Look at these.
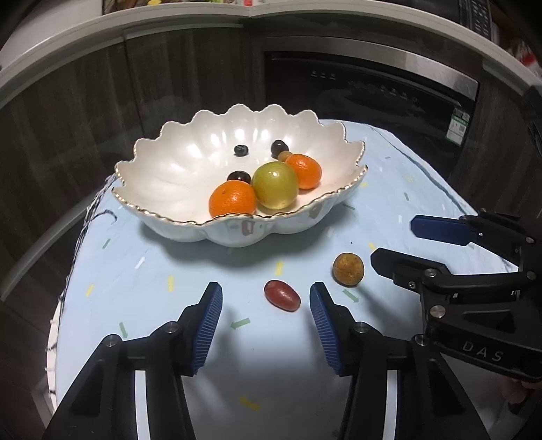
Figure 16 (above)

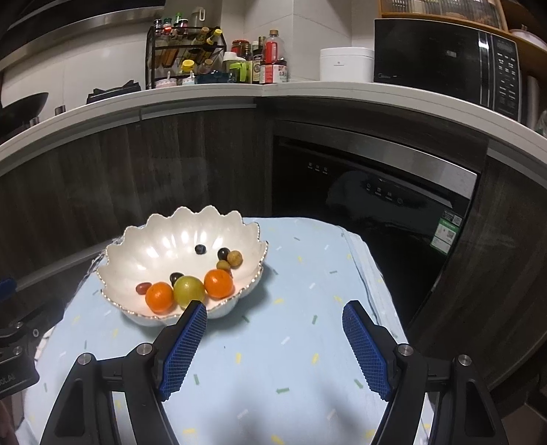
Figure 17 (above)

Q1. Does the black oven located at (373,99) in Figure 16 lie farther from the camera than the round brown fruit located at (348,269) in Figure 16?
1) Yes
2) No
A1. 1)

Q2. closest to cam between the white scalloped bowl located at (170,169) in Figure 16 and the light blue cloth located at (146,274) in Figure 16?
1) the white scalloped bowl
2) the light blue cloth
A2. 2)

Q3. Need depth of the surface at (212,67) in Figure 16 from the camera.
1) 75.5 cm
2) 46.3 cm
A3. 2)

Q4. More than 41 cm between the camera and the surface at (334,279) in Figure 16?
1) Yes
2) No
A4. 2)

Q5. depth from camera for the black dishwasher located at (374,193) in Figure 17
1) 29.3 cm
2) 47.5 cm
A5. 2)

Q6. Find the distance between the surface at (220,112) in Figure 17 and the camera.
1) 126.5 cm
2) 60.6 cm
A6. 2)

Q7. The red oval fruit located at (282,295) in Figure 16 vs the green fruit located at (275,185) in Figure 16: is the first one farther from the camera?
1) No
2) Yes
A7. 1)

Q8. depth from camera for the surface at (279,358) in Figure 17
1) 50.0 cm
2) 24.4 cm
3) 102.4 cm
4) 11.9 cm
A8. 2)

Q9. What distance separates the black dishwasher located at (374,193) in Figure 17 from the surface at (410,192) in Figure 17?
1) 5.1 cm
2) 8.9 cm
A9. 2)

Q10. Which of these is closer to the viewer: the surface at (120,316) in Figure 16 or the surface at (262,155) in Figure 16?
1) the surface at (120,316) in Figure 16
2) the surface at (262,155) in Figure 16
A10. 1)

